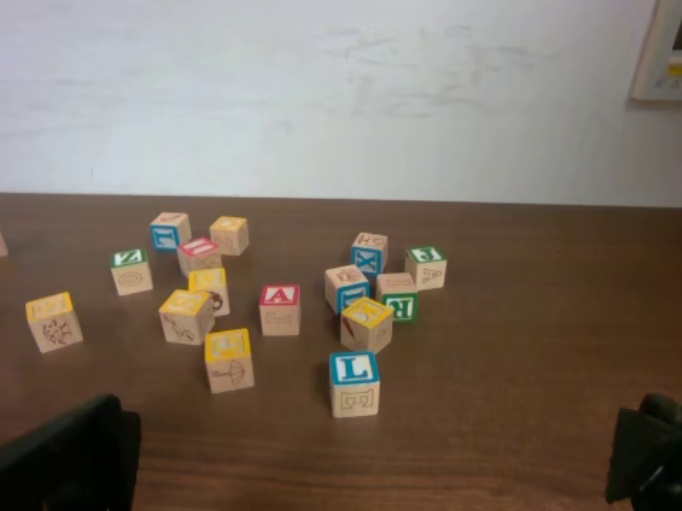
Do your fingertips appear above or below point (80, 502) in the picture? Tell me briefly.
In the picture, the fingertips are above point (80, 502).
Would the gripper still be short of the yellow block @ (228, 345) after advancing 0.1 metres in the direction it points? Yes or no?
Yes
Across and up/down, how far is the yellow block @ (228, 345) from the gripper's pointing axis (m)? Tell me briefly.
You'd move 0.087 metres to the left and 0.121 metres down.
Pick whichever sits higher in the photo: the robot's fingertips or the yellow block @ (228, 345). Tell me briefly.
The yellow block @ (228, 345) is higher in the photo.
